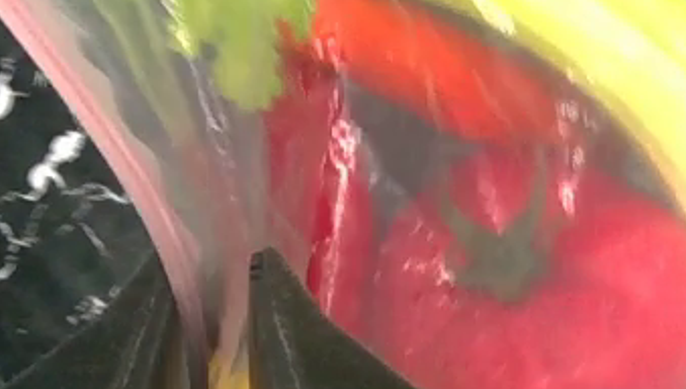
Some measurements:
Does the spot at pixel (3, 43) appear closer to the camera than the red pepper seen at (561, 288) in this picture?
No.
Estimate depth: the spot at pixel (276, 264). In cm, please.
It's roughly 13.7 centimetres from the lens.
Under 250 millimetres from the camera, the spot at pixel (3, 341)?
No.
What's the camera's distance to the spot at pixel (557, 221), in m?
Depth: 0.274 metres.
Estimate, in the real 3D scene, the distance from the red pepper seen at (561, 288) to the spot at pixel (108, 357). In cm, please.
approx 20.0 centimetres
